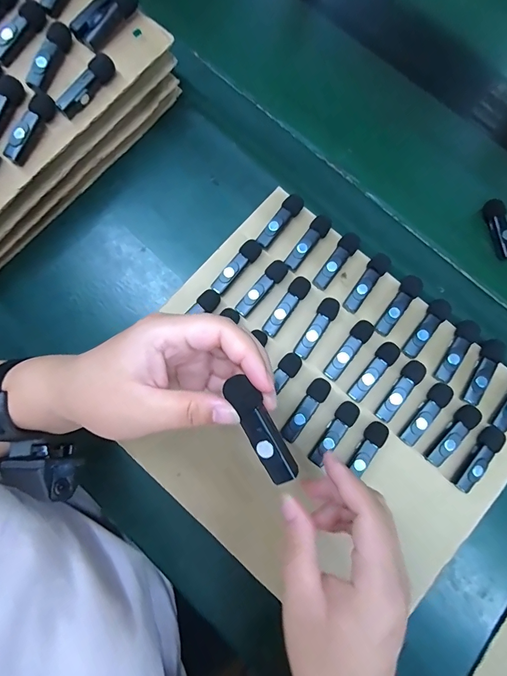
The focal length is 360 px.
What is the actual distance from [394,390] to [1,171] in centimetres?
41.5

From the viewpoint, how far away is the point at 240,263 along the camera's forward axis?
0.352m

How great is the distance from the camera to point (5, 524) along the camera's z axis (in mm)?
245

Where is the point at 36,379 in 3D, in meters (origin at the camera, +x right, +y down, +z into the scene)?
(-0.142, 0.027, 0.237)

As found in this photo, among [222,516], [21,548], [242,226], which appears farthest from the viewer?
[242,226]

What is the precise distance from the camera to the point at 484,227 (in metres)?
0.390

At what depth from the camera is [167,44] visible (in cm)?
32.8

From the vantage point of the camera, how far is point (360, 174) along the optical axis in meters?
0.404

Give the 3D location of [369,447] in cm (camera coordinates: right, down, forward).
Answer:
(10.5, 9.9, 32.8)

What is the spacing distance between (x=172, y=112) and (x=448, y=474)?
46.8 cm

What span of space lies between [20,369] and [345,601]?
0.811ft

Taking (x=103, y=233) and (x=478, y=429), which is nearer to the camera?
(x=478, y=429)

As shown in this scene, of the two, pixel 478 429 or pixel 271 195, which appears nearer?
pixel 478 429

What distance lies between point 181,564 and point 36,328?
0.267 m

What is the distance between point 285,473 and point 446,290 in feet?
0.883

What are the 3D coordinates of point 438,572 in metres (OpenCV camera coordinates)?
(0.164, 0.208, 0.324)

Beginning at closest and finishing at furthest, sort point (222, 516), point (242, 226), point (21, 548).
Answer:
point (21, 548) → point (222, 516) → point (242, 226)

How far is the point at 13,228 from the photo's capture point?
0.349 metres

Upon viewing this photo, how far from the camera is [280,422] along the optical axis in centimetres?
34.0

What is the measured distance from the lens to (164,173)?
1.251ft

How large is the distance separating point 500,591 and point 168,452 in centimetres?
32.1

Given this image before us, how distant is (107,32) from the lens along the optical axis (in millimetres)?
328
